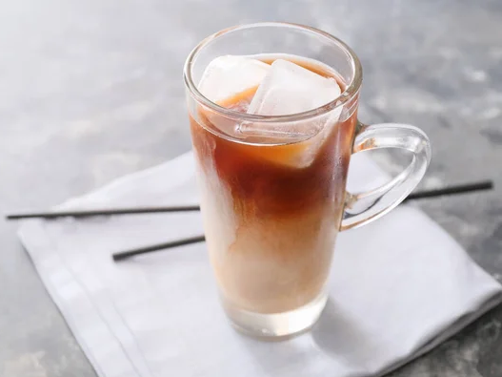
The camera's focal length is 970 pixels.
### Would the ice cube at [290, 101] go between two walls 2.3 inches apart? True or false?
True.

### Do you know how wide the glass mug handle is? Report lengths in inches. Answer in a sentence.
It's about 1.4 inches across.

### How long is the layered drink from one end to the other? Report lengths in inches. Tell me briefly.
Maybe 4.7 inches.

### Along whichever side is longest, how long is the glass mug? Report lengths in inches. Tell me briefly.
Roughly 5.8 inches at its longest.

### To grasp the glass mug, what opening width is needed? Report lengths in inches. Tell me briefly.
Looks like 4.0 inches.

### Need to know how long the rim of glass is before moving on. Report lengths in inches. Answer in a sentence.
It measures roughly 3.1 inches.

### The layered drink: how wide? Report lengths in inches. Answer in a sentence.
I'd say 2.7 inches.

